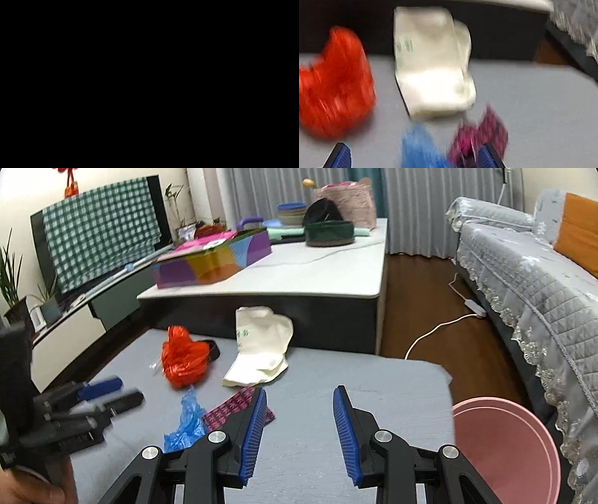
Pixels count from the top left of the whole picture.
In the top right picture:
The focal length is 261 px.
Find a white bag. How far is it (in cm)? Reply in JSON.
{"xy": [436, 63], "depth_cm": 32.2}
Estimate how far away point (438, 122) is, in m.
0.271
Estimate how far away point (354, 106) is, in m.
0.227
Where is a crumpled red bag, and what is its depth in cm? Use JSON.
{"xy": [326, 84], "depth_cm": 21.8}
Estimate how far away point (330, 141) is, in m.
0.238
